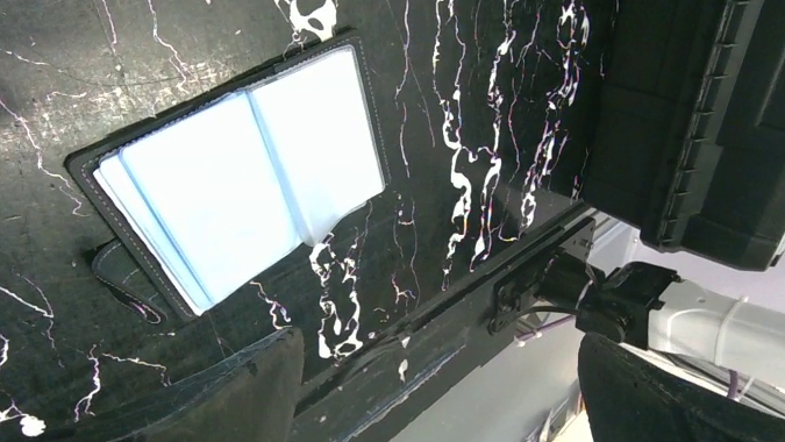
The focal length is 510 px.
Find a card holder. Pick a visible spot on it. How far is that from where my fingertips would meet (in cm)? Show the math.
Where the fingertips would meet: pixel (437, 339), depth ≈ 14.9 cm
Card holder: pixel (227, 182), depth ≈ 25.2 cm
Ahead = object depth - fingertip depth = 25.2 - 14.9 = 10.3 cm
Right of the fingertips ≈ -10.7 cm
Down from the fingertips ≈ -6.7 cm
Straight-line distance = √(ahead² + right² + down²) = √(10.3² + (-10.7)² + (-6.7)²) = 16.3 cm
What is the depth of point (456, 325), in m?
0.514
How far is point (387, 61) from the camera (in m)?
0.302
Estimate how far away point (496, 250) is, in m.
0.504
